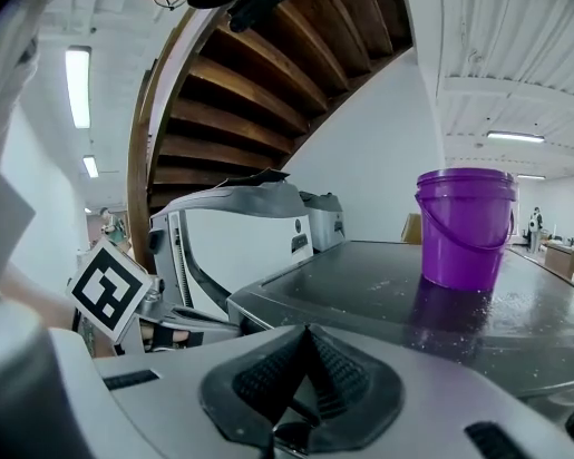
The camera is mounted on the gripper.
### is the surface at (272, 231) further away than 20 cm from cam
Yep.

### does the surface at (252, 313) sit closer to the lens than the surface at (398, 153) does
Yep.

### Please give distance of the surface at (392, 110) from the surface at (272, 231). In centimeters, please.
154.7

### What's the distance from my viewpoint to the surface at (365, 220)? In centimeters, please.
146.3

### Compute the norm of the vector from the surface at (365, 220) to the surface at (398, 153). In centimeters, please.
67.3

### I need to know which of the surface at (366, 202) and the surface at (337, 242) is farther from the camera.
surface at (366, 202)

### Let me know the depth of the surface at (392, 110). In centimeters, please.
113.9

